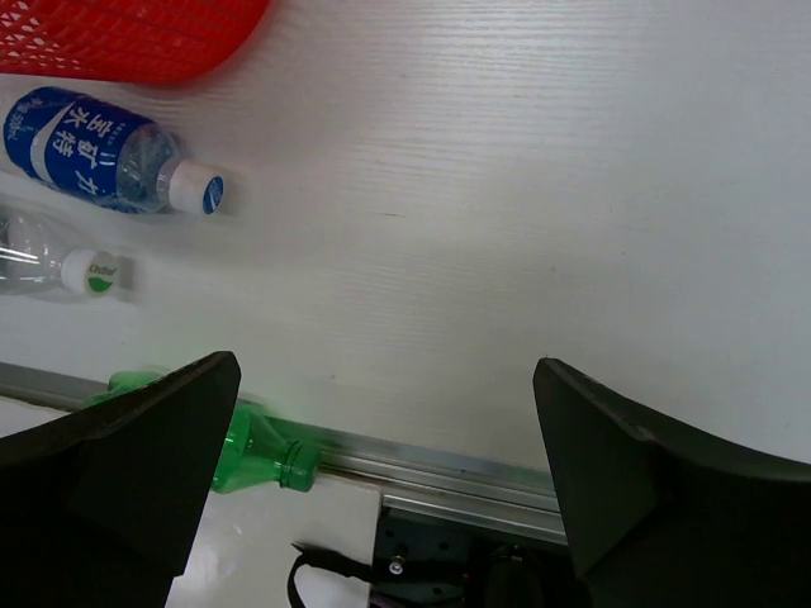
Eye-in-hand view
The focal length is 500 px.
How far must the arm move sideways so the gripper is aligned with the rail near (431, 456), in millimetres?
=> 23 mm right
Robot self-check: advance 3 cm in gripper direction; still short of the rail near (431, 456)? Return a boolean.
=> true
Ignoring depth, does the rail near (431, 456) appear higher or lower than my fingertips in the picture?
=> lower
